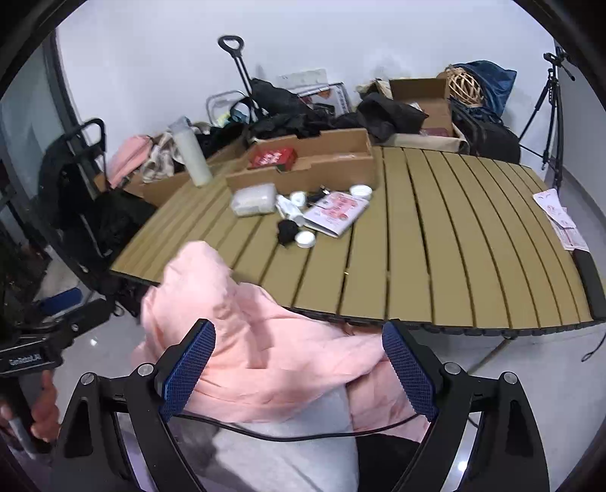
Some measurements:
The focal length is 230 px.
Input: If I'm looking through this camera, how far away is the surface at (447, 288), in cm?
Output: Approximately 25.4 centimeters
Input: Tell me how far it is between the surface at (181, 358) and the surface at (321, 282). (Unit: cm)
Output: Approximately 24.2 centimeters
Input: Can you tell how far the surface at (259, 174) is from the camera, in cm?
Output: Approximately 44.3 centimeters
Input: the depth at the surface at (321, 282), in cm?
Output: Approximately 30.7 centimeters
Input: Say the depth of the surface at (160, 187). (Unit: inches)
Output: Approximately 33.2 inches
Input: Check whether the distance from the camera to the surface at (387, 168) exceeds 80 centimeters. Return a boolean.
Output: False
